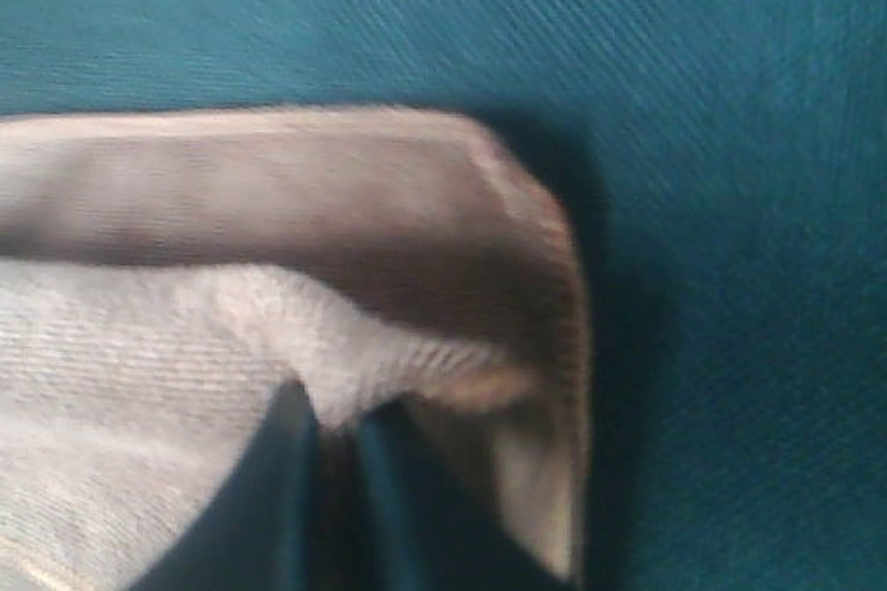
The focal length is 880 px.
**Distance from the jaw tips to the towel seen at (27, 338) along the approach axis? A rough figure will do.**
0.07 metres forward.

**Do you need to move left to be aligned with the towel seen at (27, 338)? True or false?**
True

